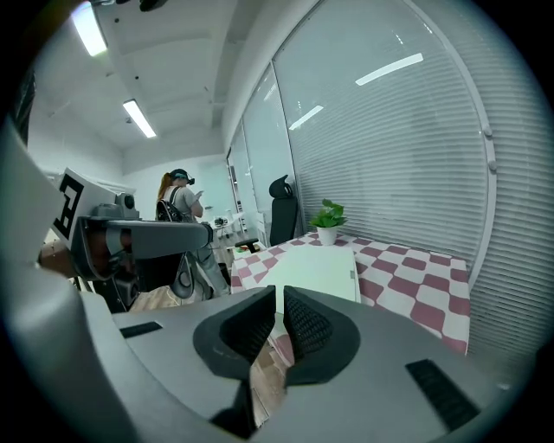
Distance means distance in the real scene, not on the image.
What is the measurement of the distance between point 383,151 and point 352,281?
0.56 m

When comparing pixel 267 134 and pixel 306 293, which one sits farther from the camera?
pixel 267 134

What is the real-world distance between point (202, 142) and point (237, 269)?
13.615ft

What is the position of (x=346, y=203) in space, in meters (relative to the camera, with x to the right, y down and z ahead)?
(0.392, -0.104, 0.694)

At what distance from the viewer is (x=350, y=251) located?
416mm

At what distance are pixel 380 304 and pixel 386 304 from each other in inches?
0.66

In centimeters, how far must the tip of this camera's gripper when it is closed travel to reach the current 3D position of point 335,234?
58.3

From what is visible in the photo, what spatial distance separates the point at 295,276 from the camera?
347 millimetres

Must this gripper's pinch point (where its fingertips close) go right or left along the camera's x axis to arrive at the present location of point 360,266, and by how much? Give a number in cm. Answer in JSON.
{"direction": "right", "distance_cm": 29.6}

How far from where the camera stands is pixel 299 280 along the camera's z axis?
323 mm

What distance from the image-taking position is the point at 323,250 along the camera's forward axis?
46.4 cm

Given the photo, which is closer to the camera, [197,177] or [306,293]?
[306,293]

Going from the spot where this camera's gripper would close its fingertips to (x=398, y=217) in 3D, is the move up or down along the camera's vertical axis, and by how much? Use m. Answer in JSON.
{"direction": "up", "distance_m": 0.072}

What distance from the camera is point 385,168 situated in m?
0.45

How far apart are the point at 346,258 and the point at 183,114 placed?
415.4cm

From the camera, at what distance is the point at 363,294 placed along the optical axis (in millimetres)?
285

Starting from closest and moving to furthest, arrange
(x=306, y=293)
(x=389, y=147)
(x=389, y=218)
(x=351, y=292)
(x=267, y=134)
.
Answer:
(x=306, y=293) → (x=351, y=292) → (x=389, y=147) → (x=389, y=218) → (x=267, y=134)

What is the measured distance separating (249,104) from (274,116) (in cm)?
82.5

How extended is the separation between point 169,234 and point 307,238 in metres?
0.74

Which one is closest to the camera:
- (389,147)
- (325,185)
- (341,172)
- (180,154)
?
(389,147)

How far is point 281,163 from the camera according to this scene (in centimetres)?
115.6

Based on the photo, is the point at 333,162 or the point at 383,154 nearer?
the point at 383,154

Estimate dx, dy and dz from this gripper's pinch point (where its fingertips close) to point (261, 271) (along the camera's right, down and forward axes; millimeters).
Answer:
(-58, 143, 392)

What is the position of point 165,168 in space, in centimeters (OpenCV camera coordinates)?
(-314.2, -150.4, 283.9)

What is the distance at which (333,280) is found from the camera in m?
0.29

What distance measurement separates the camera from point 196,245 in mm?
117

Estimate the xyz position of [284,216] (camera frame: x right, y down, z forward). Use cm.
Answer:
(5.0, -4.2, 104.1)
